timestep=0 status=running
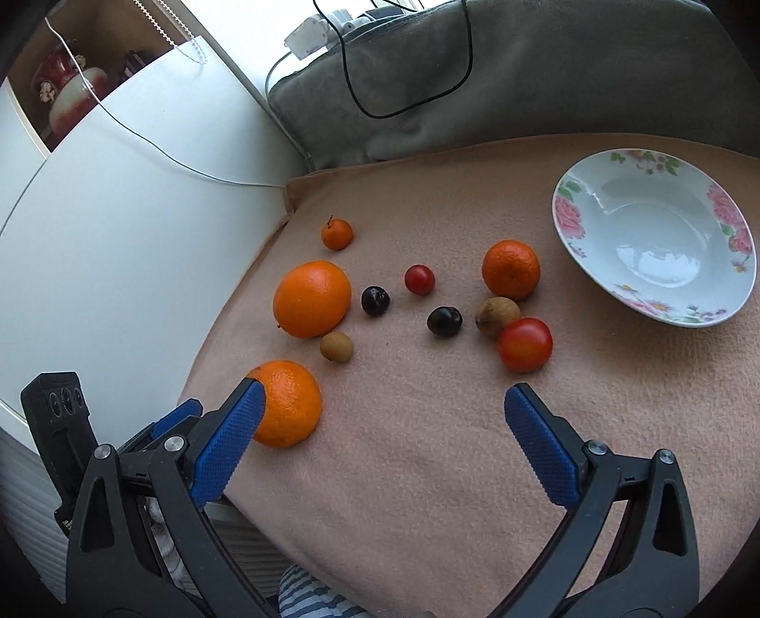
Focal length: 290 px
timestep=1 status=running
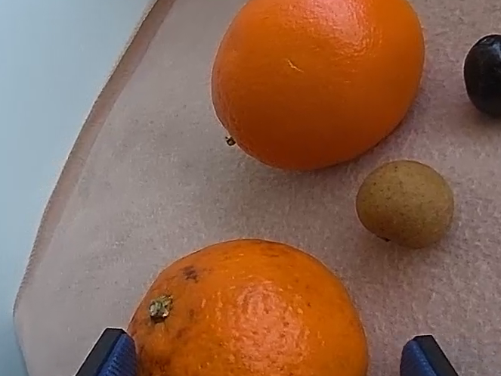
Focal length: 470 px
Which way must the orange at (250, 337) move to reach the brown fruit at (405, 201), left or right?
right
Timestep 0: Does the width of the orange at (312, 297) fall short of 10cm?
yes
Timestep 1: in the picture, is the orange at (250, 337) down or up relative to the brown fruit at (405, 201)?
down
